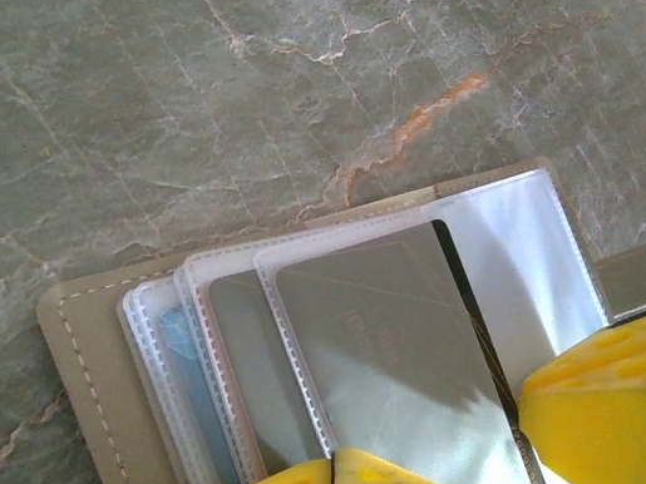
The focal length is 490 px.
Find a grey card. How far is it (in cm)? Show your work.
Position in the image: (272, 398)
Opposite edges: (235, 381), (287, 361)
Apparent span = √((287 − 235)² + (381 − 361)²) = 56 px
Real span ≈ 1.1 cm
Distance from the camera = focal length × real span ÷ apparent span = 490 × 1.1 ÷ 56 = 9.6 cm
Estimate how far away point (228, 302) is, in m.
0.10
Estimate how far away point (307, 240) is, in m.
0.11
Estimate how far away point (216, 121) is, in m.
0.11
